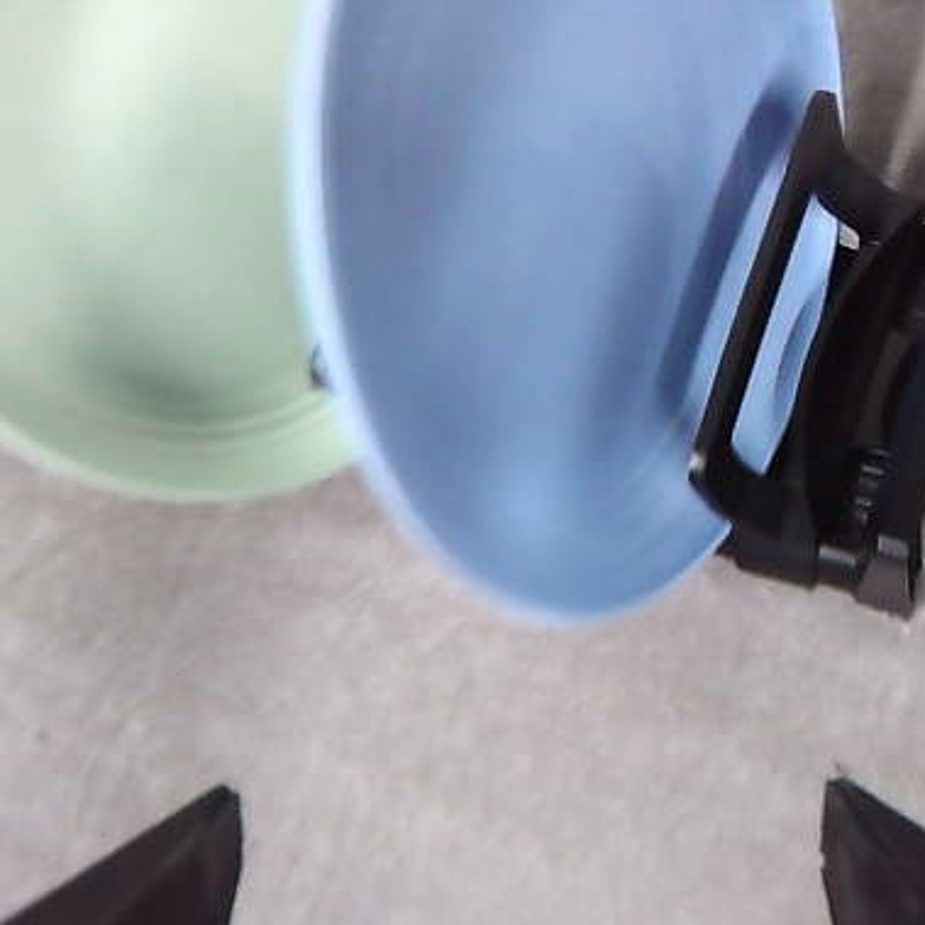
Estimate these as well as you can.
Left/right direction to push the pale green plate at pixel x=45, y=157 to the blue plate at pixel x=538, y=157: right.
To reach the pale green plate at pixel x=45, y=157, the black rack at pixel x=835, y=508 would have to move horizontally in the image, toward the left.
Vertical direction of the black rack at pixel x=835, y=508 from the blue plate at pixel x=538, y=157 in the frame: down
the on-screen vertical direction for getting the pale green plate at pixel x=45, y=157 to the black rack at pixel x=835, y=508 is down
